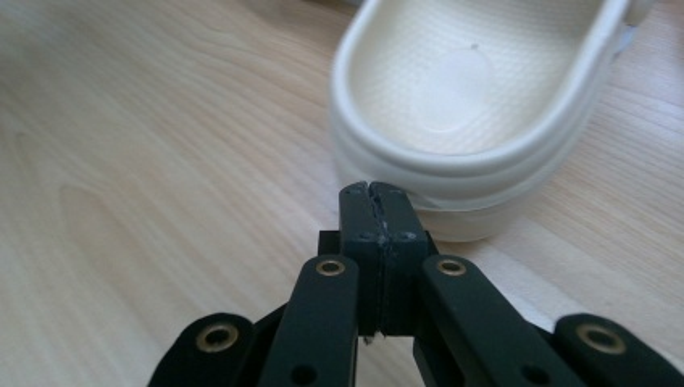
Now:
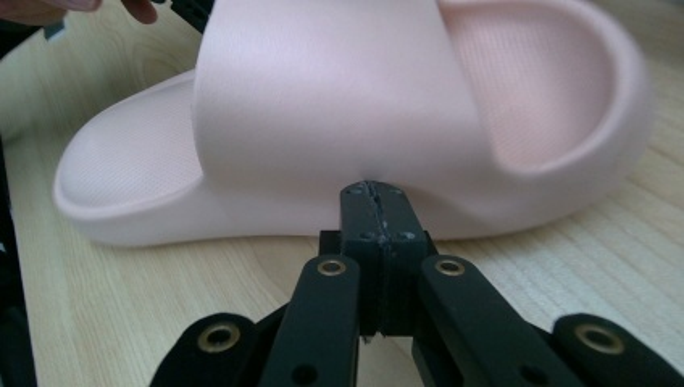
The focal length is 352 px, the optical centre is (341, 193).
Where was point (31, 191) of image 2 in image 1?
out of view
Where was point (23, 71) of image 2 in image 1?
out of view
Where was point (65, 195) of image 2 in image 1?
out of view
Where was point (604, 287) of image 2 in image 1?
hidden
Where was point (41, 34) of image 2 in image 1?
out of view
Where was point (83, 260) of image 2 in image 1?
out of view
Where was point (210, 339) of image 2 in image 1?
on the gripper
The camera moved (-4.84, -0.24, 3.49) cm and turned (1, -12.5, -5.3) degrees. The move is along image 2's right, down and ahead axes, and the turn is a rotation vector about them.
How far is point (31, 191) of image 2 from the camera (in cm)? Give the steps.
Same point in image 1: out of view, so can't triangulate
Depth by eye ≈ 22.9 cm
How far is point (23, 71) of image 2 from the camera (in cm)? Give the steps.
Same point in image 1: out of view, so can't triangulate
Depth by eye ≈ 31.4 cm
